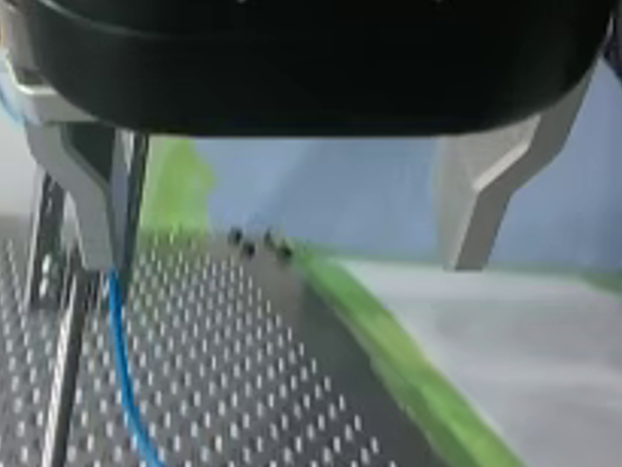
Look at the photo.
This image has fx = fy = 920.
* **the thin post near [59, 429] vs the spot at [587, 374] farther:** the spot at [587, 374]
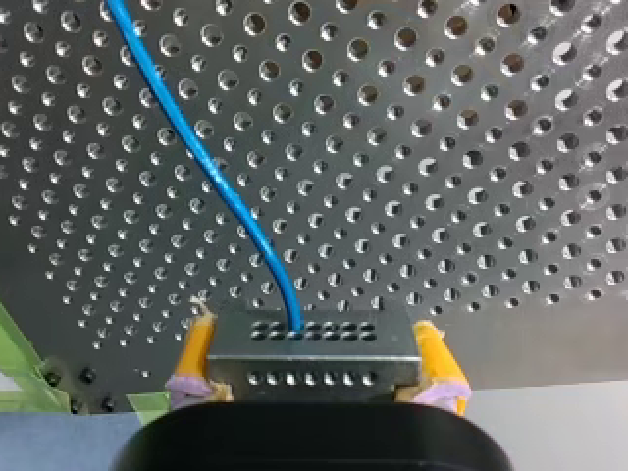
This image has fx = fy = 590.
* **the spot at [485, 295] vs the spot at [599, 67] farther:** the spot at [485, 295]
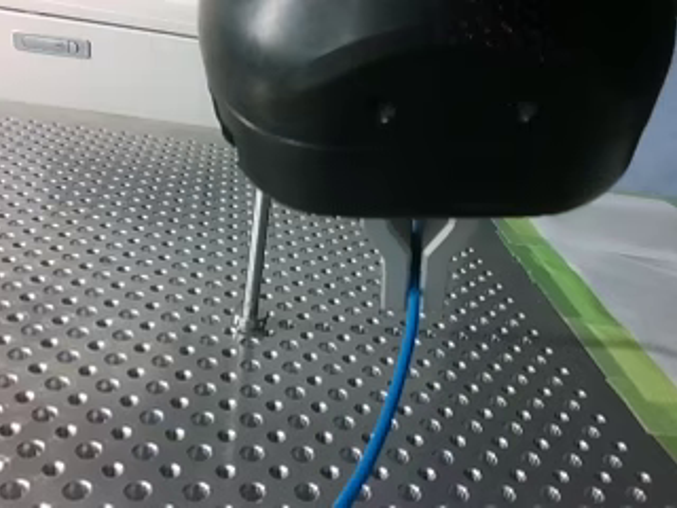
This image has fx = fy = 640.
* **the spot at [208, 343] vs the spot at [94, 51] farther:** the spot at [94, 51]
